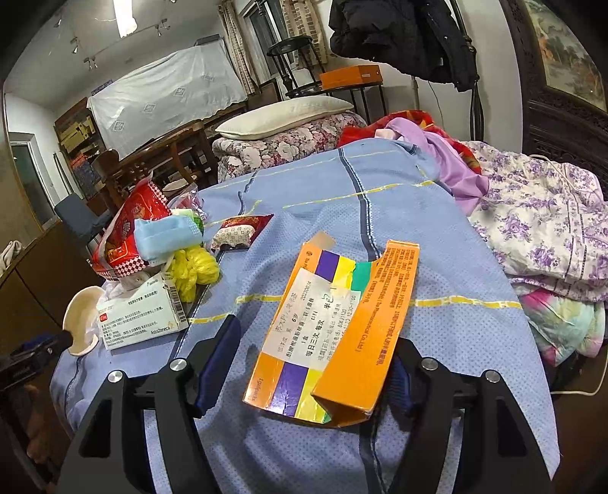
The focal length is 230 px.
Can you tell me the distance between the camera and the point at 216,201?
1.160 ft

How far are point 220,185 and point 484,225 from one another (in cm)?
53.6

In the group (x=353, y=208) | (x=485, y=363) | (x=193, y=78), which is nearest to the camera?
(x=485, y=363)

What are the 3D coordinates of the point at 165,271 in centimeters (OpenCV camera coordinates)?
(-10.7, 1.0, 15.6)

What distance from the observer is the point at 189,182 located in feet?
3.218

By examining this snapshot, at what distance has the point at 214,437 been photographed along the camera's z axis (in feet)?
0.290

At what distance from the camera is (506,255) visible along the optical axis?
0.960 ft

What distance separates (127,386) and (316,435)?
0.265 ft

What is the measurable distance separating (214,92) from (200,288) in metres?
3.303

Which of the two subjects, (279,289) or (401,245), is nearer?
(401,245)

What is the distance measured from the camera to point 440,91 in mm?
858

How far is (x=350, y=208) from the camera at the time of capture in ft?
0.712

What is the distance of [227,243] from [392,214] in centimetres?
15.3

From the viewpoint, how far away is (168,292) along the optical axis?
149 millimetres

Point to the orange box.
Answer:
(342, 330)

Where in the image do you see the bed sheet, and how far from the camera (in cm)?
(380, 236), 17.4 cm

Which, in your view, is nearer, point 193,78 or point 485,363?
point 485,363

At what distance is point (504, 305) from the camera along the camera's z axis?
0.099m

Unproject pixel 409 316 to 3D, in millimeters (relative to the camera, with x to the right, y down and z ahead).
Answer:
(57, 31, 117)
